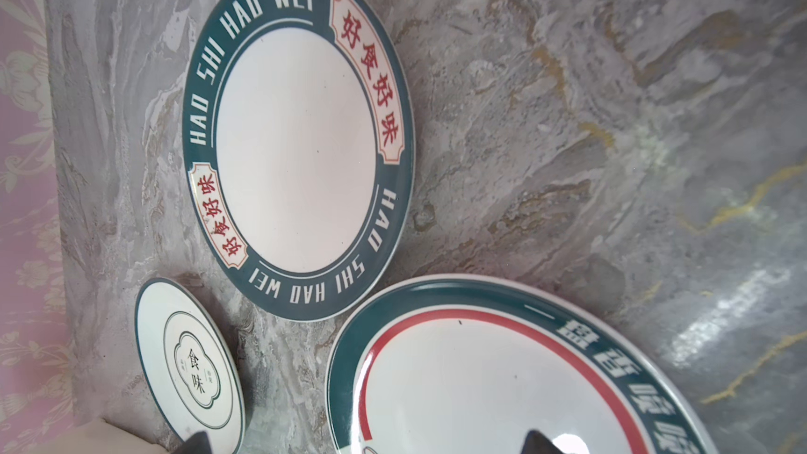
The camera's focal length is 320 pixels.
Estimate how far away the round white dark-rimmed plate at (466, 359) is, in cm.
15.1
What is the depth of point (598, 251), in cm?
12.6
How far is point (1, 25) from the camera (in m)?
0.349
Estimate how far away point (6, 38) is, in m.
0.356
